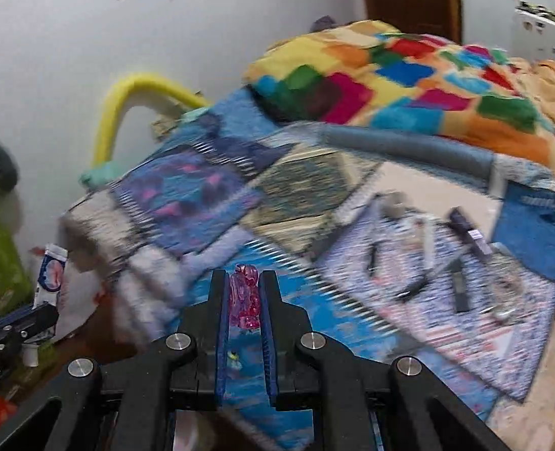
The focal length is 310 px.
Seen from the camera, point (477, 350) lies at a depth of 269 mm.
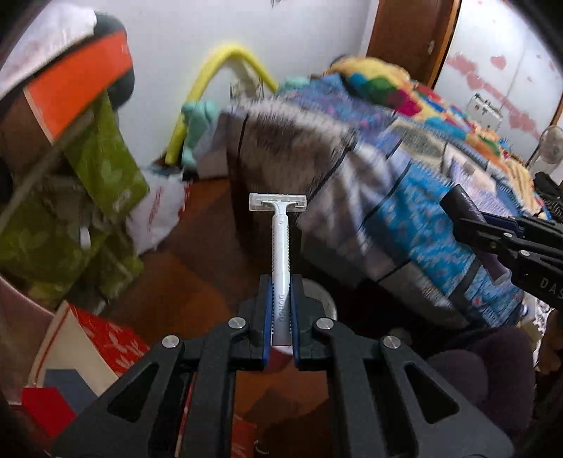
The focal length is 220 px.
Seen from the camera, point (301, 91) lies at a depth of 441 mm.
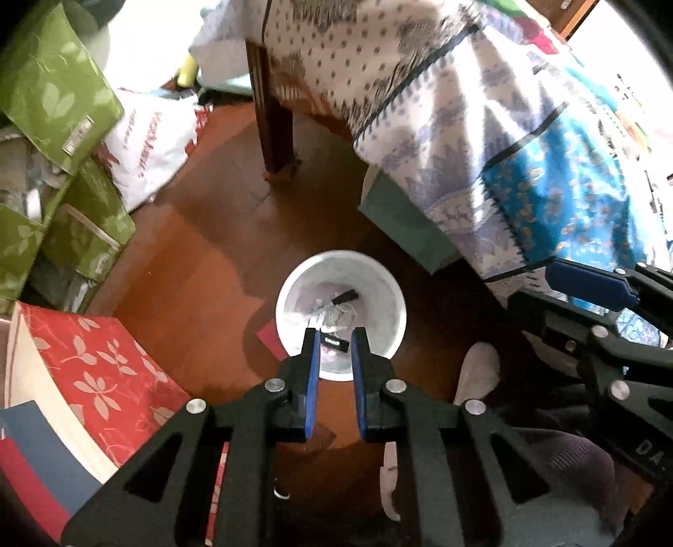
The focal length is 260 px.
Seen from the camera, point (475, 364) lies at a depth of 504 mm.
